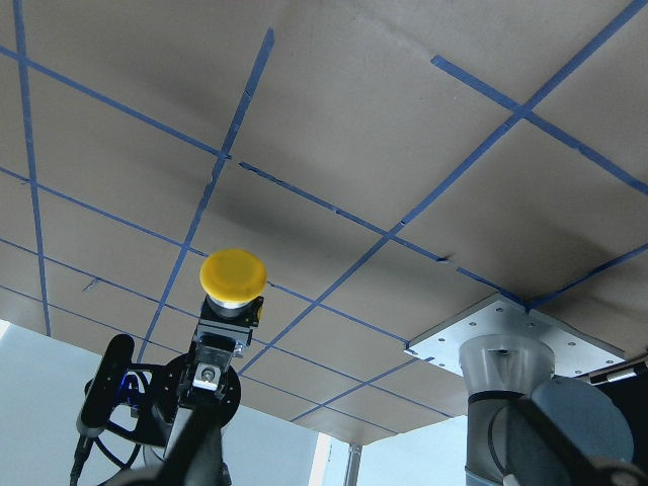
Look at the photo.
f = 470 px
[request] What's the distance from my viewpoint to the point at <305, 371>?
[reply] 1079 millimeters.
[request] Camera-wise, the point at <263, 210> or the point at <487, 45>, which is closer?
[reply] The point at <487, 45>.
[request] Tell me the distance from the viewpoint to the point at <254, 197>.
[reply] 629 millimeters.
